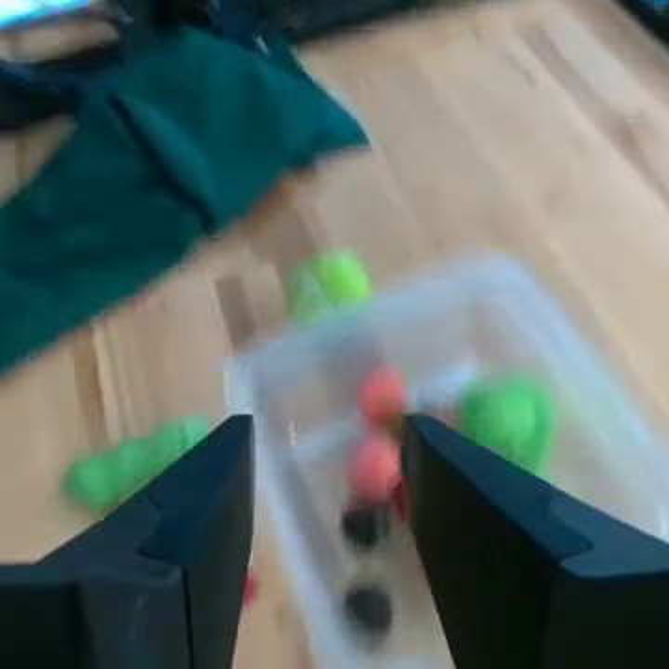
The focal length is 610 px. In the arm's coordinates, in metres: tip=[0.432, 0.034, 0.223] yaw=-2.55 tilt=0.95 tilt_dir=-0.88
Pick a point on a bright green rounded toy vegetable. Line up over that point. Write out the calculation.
Bright green rounded toy vegetable: at (504, 411)
Going straight down, the gripper lands at: (364, 622)
Offset right in the image ≈ 0.075 m
Offset up in the image ≈ 0.086 m
Image right, in the arm's axes = (cos(yaw), sin(yaw)) = (cos(-2.55), sin(-2.55)) = (-0.830, -0.558)
Image up, in the arm's axes = (-sin(yaw), cos(yaw)) = (0.558, -0.830)
Move = offset right × image right + offset up × image up = 0.075 × (-0.830, -0.558) + 0.086 × (0.558, -0.830) = (-0.014, -0.113) m
Goal = tip + move = (0.432, 0.034) + (-0.014, -0.113) = (0.418, -0.079) m
Length of the move = √((-0.014)² + (-0.113)²) = 0.114 m
Lined up already (within 0.02 m)? 0.114 ≥ 0.02, so no
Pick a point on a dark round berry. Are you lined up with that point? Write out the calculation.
Dark round berry: at (368, 519)
Going straight down, the gripper lands at: (364, 622)
Offset right in the image ≈ 0.006 m
Offset up in the image ≈ 0.048 m
Image right, in the arm's axes = (cos(yaw), sin(yaw)) = (cos(-2.55), sin(-2.55)) = (-0.830, -0.558)
Image up, in the arm's axes = (-sin(yaw), cos(yaw)) = (0.558, -0.830)
Move = offset right × image right + offset up × image up = 0.006 × (-0.830, -0.558) + 0.048 × (0.558, -0.830) = (0.022, -0.043) m
Goal = tip + move = (0.432, 0.034) + (0.022, -0.043) = (0.454, -0.009) m
Length of the move = √(0.022² + (-0.043)²) = 0.048 m
Lined up (within 0.02 m)? 0.048 ≥ 0.02, so no
